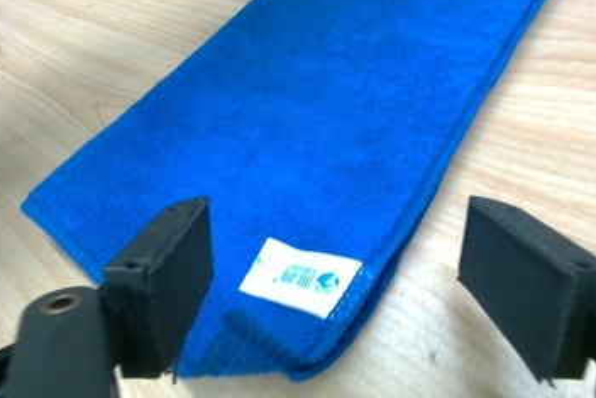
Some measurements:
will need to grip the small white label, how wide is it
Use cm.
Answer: 2.0 centimeters
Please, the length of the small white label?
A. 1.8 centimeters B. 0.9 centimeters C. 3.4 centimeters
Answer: C.
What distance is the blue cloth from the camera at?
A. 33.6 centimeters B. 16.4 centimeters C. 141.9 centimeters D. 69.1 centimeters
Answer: B.
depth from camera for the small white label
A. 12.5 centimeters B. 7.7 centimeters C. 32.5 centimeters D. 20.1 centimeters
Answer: A.
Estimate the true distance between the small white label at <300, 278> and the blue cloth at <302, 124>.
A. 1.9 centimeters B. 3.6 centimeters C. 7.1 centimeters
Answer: C.
